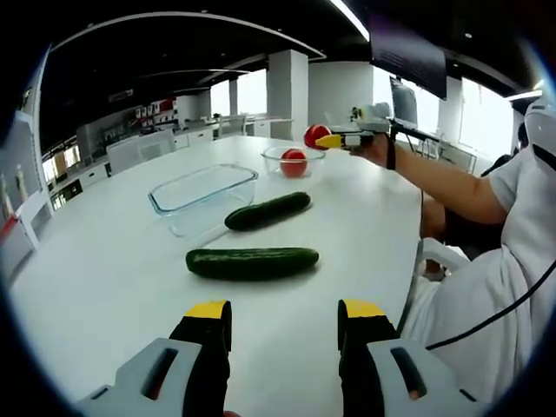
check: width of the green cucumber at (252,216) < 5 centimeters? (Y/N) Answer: Y
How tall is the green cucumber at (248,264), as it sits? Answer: around 3.2 centimeters
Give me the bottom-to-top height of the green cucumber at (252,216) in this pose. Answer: around 2.8 centimeters
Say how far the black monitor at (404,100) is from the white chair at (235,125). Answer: around 249.3 centimeters
